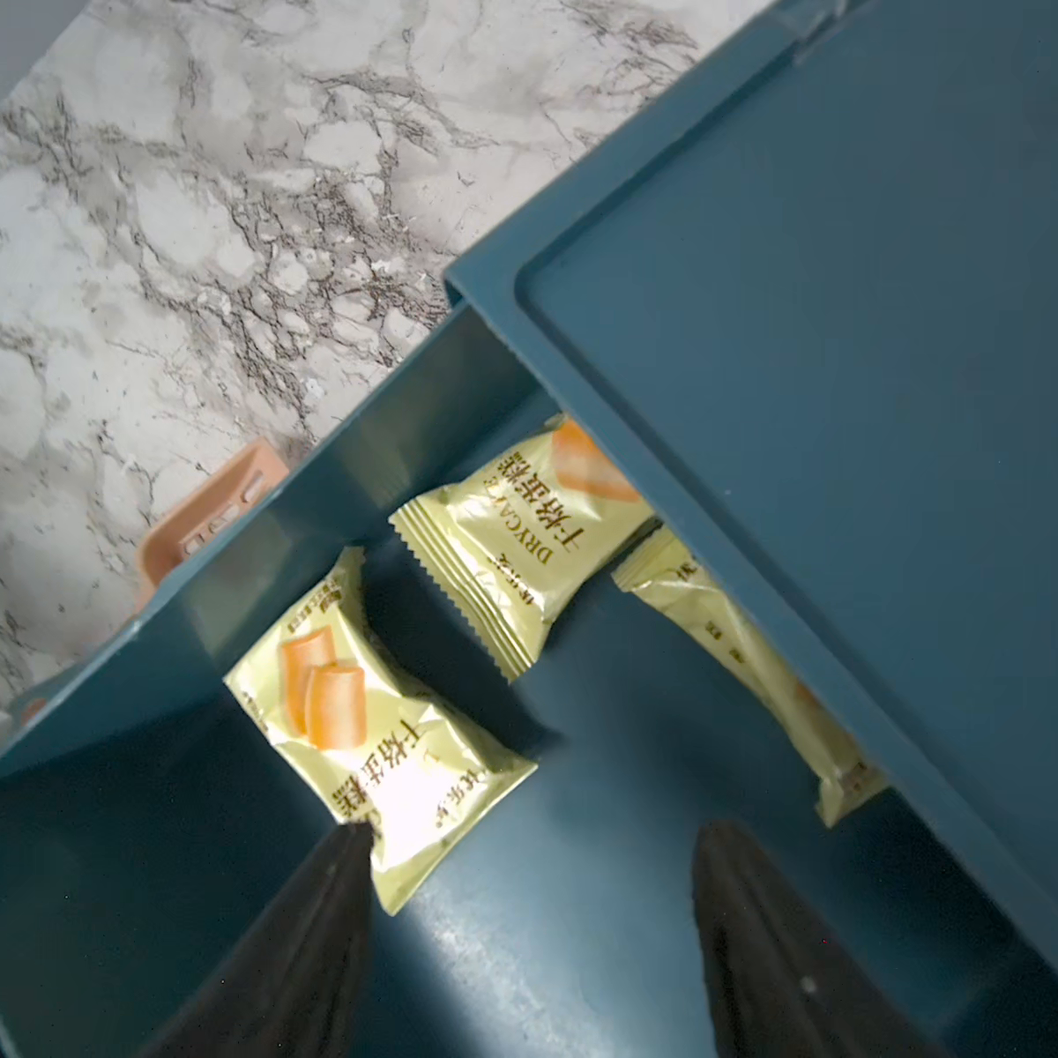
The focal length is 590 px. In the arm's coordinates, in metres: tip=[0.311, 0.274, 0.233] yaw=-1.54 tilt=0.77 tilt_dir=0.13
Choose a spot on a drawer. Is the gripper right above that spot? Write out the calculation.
Drawer: pixel (630, 778)
Going straight down, the gripper lands at: (545, 807)
Error right in the picture ≈ 0.022 m
Error up in the picture ≈ 0.007 m
Picture right, in the arm's axes = (cos(yaw), sin(yaw)) = (cos(-1.54), sin(-1.54)) = (0.031, -1.000)
Picture up, in the arm's axes = (-sin(yaw), cos(yaw)) = (1.000, 0.031)
Move = error right * picture right + error up * picture up = 0.022 * (0.031, -1.000) + 0.007 * (1.000, 0.031) = (0.008, -0.022) m
Target = tip + move = (0.311, 0.274) + (0.008, -0.022) = (0.319, 0.252) m
Length of the move = sqrt(0.008^2 + (-0.022)^2) = 0.023 m
Lined up (within 0.02 m)? 0.023 >= 0.02, so no
